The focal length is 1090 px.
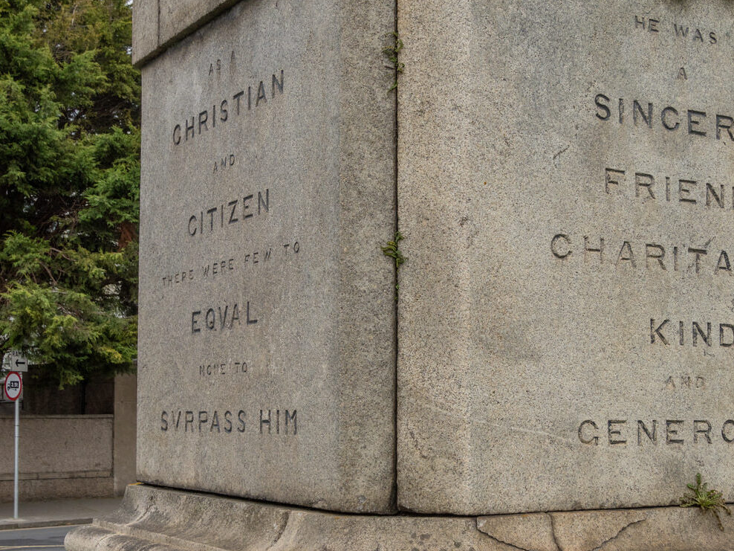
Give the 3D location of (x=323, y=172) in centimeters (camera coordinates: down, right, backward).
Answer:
(-35, -15, -373)

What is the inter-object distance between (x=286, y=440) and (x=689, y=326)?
1.52 meters

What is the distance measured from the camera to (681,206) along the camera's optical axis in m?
3.97

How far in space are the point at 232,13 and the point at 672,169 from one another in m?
1.88

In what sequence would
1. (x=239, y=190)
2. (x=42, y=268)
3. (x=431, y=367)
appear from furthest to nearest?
(x=42, y=268) → (x=239, y=190) → (x=431, y=367)

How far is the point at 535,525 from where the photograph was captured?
11.4ft

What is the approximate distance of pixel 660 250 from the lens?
3908 millimetres

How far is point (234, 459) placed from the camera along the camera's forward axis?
4.22 meters

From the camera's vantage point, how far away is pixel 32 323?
2083cm

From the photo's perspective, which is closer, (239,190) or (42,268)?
(239,190)

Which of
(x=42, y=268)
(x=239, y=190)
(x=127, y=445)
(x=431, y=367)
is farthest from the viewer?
(x=127, y=445)

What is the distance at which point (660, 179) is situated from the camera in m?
3.95

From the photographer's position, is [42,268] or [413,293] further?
[42,268]

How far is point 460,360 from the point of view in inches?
137

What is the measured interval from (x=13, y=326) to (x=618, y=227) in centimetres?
1865

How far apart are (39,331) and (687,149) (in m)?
18.9

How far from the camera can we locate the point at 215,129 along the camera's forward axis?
4.54 m

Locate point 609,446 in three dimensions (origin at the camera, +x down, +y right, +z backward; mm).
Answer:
(590, 838, -3718)

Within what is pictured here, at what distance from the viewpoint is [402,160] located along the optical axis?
142 inches

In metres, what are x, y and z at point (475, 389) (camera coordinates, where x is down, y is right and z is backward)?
(0.36, 0.35, -3.47)

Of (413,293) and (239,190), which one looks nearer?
(413,293)

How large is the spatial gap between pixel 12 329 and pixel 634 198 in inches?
735

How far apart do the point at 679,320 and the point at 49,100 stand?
67.8 ft
